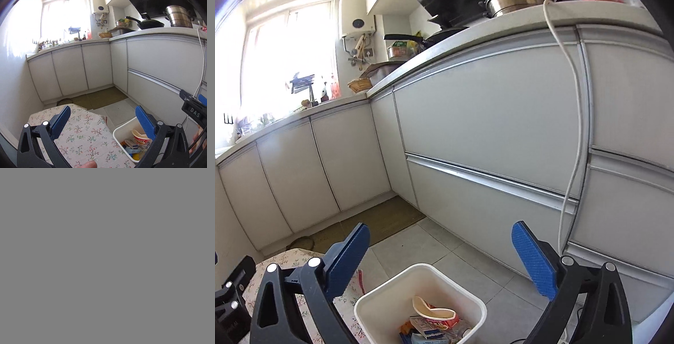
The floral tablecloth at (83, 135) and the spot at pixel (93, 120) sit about 4.4 inches from each other.
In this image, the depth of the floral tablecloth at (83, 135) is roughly 13.0 inches.
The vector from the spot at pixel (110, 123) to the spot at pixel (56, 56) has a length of 39.1 inches.
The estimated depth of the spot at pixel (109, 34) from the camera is 39.6 inches.
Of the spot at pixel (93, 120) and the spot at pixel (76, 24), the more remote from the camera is the spot at pixel (76, 24).
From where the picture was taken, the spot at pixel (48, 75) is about 34.5 inches away.
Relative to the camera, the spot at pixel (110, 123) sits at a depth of 26.9 inches.
